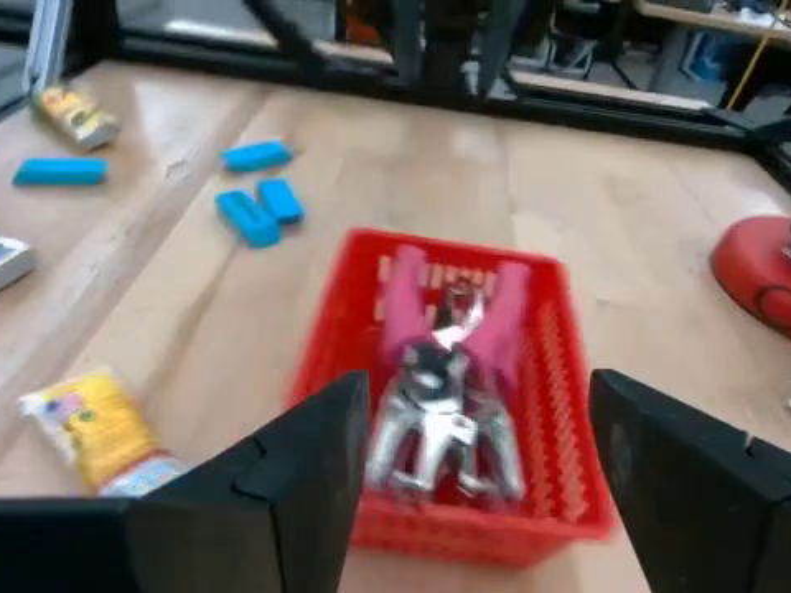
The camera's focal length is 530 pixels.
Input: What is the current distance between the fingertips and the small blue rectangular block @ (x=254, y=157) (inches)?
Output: 14.4
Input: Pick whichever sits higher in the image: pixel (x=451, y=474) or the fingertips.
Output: the fingertips
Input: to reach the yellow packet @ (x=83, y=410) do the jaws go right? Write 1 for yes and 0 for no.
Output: 0
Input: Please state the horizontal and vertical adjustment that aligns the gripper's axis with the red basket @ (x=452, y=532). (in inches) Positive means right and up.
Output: [-0.1, -3.0]
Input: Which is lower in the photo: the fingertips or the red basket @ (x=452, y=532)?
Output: the red basket @ (x=452, y=532)
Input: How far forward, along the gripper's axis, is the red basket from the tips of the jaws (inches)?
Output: 1.6
